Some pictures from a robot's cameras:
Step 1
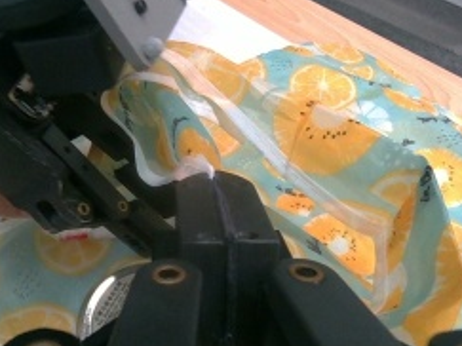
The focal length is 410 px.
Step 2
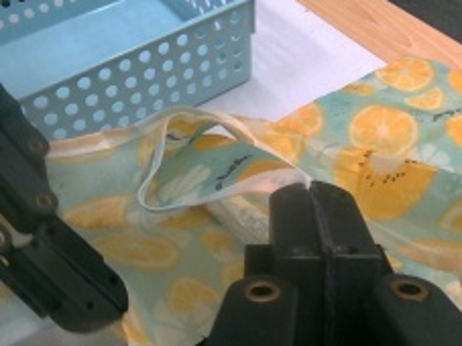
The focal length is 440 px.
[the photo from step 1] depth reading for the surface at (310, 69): 35 centimetres
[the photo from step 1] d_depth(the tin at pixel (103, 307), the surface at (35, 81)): 7 centimetres
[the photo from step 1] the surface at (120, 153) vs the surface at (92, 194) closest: the surface at (92, 194)
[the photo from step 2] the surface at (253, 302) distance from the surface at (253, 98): 32 centimetres
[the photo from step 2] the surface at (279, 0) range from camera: 46 centimetres
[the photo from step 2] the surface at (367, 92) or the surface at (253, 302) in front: the surface at (253, 302)
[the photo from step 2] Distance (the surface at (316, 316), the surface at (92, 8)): 47 centimetres
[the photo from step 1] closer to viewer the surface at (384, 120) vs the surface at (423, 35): the surface at (384, 120)
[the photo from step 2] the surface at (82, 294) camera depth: 15 centimetres
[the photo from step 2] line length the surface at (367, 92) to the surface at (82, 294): 29 centimetres
